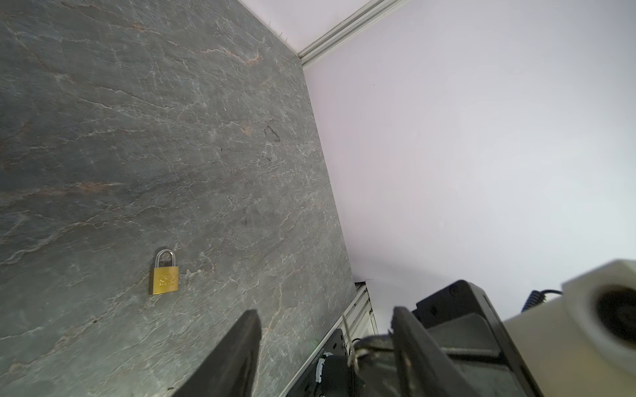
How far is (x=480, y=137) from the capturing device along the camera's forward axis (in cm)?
56.1

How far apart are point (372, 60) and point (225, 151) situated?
0.531 m

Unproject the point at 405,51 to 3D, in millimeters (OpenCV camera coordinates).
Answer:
(232, -378, 625)

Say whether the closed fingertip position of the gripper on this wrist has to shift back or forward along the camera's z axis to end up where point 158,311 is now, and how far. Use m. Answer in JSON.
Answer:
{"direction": "forward", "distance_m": 0.136}

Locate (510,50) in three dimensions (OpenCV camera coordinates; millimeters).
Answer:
(446, -322, 529)

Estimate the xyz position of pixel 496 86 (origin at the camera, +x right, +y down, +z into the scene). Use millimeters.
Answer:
(423, -249, 544)

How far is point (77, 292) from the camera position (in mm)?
185

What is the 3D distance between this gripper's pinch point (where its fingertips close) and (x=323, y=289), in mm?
428

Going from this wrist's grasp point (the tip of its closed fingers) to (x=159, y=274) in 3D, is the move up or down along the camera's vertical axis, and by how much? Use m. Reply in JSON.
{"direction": "down", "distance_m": 0.025}

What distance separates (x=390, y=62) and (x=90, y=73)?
647 mm

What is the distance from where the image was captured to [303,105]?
0.650 m

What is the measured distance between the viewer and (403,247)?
649 mm

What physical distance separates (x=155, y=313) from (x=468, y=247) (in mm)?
657

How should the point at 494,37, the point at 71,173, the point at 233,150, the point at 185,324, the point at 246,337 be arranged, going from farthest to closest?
the point at 494,37
the point at 233,150
the point at 185,324
the point at 71,173
the point at 246,337

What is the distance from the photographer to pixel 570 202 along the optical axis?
496 mm

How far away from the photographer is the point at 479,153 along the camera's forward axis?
0.563m

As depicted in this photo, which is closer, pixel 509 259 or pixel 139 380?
pixel 139 380

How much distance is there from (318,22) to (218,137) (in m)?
0.520

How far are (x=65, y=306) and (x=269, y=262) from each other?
0.765 feet

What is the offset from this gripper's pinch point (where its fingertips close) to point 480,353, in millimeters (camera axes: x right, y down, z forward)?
(85, 28, 24)

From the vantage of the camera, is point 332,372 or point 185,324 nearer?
point 185,324

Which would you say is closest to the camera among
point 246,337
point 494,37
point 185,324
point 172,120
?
point 246,337

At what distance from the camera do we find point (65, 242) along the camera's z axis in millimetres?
187

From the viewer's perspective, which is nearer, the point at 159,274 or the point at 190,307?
the point at 159,274

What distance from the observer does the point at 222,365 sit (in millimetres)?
64

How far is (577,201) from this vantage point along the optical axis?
49.1 cm

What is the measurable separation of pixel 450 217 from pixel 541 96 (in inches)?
12.69
